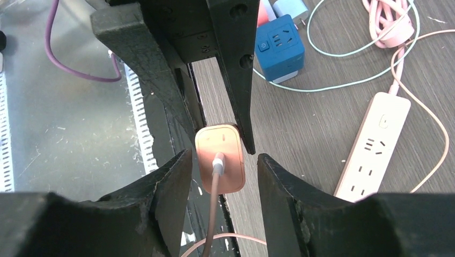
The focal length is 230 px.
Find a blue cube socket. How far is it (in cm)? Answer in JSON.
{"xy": [280, 49], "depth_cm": 30.0}
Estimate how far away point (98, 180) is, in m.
0.453
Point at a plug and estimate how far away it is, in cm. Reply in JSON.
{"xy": [218, 144], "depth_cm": 14.2}
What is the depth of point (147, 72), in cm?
12.0
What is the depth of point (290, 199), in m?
0.071
